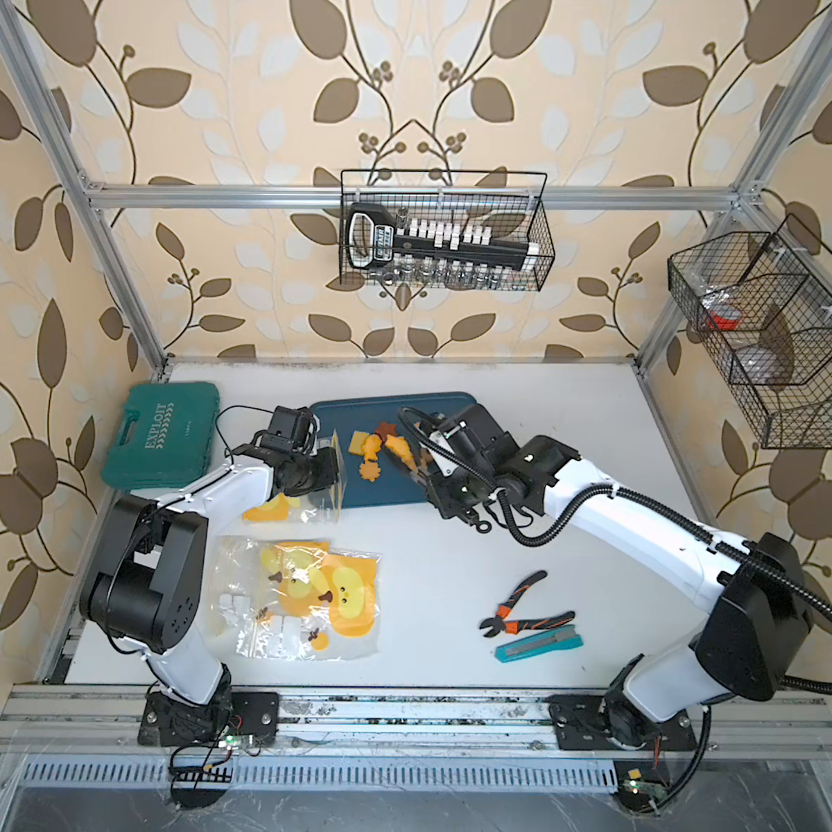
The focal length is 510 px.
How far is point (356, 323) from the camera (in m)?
1.19
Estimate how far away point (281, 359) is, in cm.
126.4
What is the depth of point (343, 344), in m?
1.23
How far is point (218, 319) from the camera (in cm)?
117.6
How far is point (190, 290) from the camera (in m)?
1.12
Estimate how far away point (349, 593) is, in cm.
86.4
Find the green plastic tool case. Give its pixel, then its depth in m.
(166, 431), 1.036 m
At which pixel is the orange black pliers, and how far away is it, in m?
(501, 622), 0.839 m
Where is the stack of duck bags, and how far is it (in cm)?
(290, 600), 85.4 cm
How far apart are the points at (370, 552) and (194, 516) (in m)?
0.45
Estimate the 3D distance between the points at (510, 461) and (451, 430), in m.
0.09
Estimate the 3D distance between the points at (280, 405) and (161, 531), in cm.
28.7
